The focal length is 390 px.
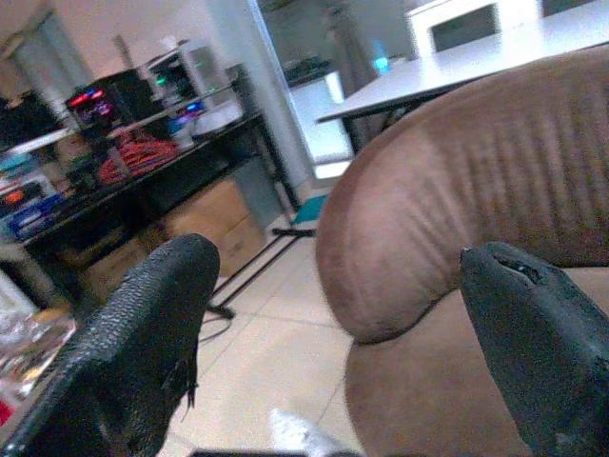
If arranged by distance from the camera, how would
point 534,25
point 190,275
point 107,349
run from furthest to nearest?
1. point 534,25
2. point 190,275
3. point 107,349

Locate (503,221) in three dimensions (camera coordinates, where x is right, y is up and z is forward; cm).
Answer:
(38.6, 1.3, 76.5)

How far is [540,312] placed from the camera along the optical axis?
0.07 m

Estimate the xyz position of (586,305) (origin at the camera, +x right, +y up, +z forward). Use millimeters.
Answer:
(49, -14, 68)

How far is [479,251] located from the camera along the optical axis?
99 mm

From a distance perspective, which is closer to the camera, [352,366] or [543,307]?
[543,307]

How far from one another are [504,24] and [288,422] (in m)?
1.44

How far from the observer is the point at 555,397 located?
0.06 meters

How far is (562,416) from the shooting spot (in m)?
0.06

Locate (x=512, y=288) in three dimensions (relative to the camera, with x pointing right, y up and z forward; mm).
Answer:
(41, -12, 77)

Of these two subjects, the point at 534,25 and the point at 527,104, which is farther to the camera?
the point at 534,25

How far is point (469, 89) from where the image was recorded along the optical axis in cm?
81.2

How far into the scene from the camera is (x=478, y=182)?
0.77 meters

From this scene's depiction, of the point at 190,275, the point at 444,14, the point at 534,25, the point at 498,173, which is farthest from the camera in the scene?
the point at 444,14

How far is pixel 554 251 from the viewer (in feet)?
2.47

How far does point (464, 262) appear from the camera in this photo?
0.341 ft

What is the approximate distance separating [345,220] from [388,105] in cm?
46.3

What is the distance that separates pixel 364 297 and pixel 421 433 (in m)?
0.24

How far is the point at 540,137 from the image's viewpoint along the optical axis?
0.72m

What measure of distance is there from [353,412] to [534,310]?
0.67 meters

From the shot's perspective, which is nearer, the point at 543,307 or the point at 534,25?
the point at 543,307

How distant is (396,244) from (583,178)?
13.84 inches

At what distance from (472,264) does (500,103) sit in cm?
78.4
